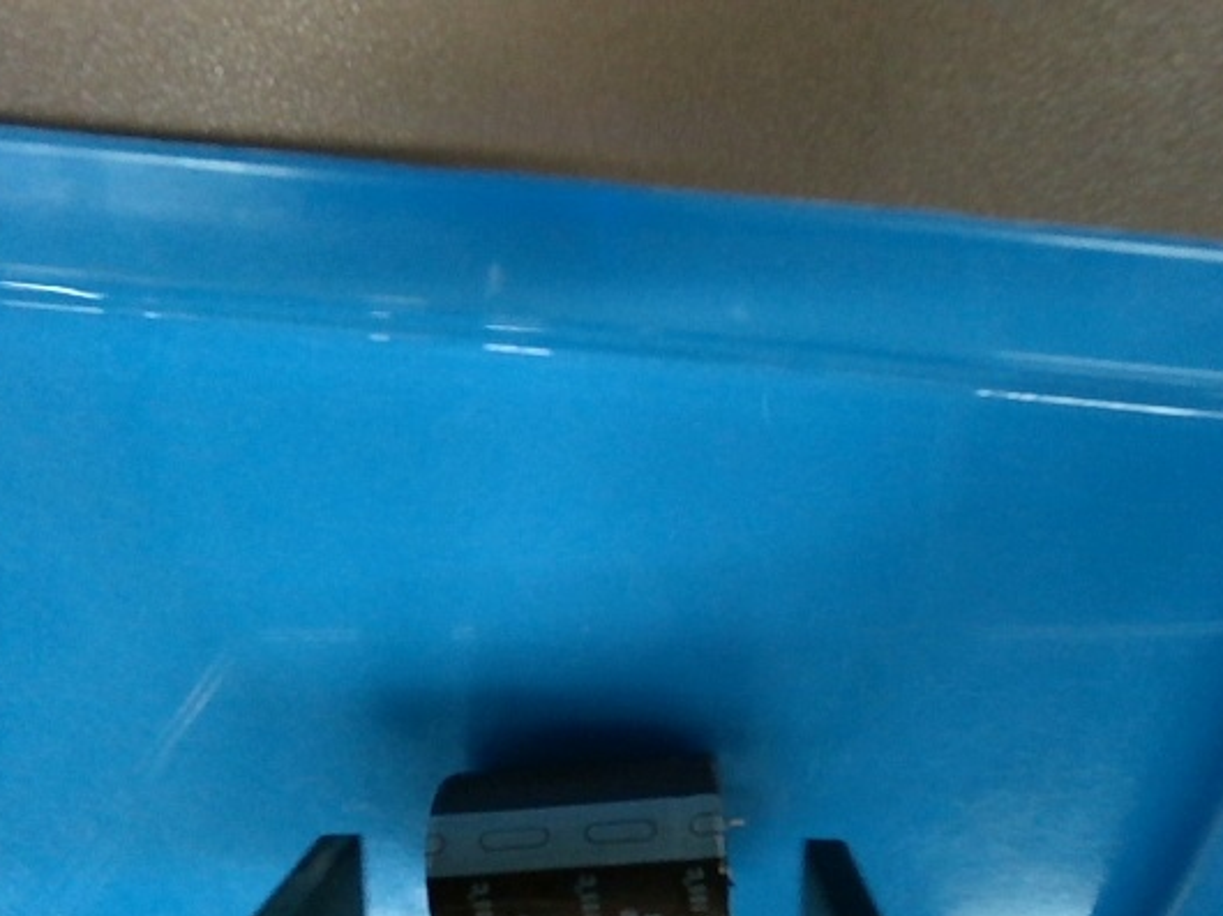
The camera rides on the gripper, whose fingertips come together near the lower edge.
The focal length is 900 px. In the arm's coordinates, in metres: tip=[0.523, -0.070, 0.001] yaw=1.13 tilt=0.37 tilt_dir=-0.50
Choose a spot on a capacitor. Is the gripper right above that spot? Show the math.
Capacitor: pixel (582, 868)
Where the gripper would land: (583, 873)
Offset right in the picture ≈ 0.002 m
Offset up in the picture ≈ 0.028 m
Picture right, in the arm's axes = (cos(yaw), sin(yaw)) = (cos(1.13), sin(1.13)) = (0.427, 0.904)
Picture up, in the arm's axes = (-sin(yaw), cos(yaw)) = (-0.904, 0.427)
Move = offset right * picture right + offset up * picture up = 0.002 * (0.427, 0.904) + 0.028 * (-0.904, 0.427) = (-0.024, 0.014) m
Target = tip + move = (0.523, -0.070) + (-0.024, 0.014) = (0.499, -0.056) m
Distance to move = sqrt((-0.024)^2 + 0.014^2) = 0.028 m
Lined up (within 0.02 m)? 0.028 >= 0.02, so no
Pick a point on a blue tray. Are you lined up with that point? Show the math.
Blue tray: pixel (587, 462)
Where the gripper would land: (583, 873)
Offset right in the picture ≈ 0.004 m
Offset up in the picture ≈ 0.084 m
Picture right, in the arm's axes = (cos(yaw), sin(yaw)) = (cos(1.13), sin(1.13)) = (0.427, 0.904)
Picture up, in the arm's axes = (-sin(yaw), cos(yaw)) = (-0.904, 0.427)
Move = offset right * picture right + offset up * picture up = 0.004 * (0.427, 0.904) + 0.084 * (-0.904, 0.427) = (-0.074, 0.039) m
Target = tip + move = (0.523, -0.070) + (-0.074, 0.039) = (0.449, -0.031) m
Distance to move = sqrt((-0.074)^2 + 0.039^2) = 0.084 m
Lined up (within 0.02 m)? 0.084 >= 0.02, so no
